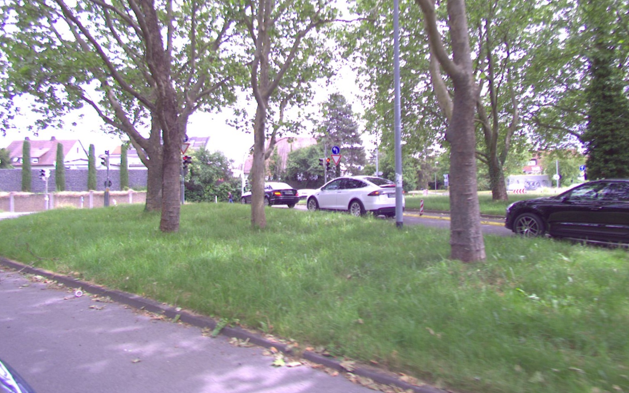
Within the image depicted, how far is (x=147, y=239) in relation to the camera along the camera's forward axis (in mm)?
9063

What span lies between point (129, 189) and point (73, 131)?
28725mm

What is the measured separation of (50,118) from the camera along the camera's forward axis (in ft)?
69.7

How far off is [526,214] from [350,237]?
14.8 ft

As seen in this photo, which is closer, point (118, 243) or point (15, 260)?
point (15, 260)

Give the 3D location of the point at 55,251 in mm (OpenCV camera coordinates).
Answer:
(-4931, 1006, 7902)

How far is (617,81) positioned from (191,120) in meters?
22.1

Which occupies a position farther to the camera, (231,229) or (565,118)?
(565,118)

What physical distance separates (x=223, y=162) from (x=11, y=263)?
4338cm

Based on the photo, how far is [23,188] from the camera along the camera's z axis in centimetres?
4745

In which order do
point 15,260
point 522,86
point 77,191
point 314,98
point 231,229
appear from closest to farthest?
point 15,260 → point 231,229 → point 314,98 → point 522,86 → point 77,191

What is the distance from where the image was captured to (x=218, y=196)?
4986 centimetres

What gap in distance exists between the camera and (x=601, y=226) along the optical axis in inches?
340

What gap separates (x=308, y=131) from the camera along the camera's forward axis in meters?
12.5

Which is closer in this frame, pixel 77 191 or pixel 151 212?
pixel 151 212

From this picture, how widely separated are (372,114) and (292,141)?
1182 centimetres

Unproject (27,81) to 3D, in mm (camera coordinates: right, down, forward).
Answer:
(-7812, -3049, 11183)

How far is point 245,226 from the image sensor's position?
1226 cm

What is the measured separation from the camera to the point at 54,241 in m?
8.74

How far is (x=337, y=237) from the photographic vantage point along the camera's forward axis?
31.4ft

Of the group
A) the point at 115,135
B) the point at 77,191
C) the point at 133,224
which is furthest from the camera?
the point at 77,191

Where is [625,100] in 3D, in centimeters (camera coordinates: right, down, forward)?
(1649, -495, 2049)

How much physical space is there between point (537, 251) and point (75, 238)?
9.58 meters
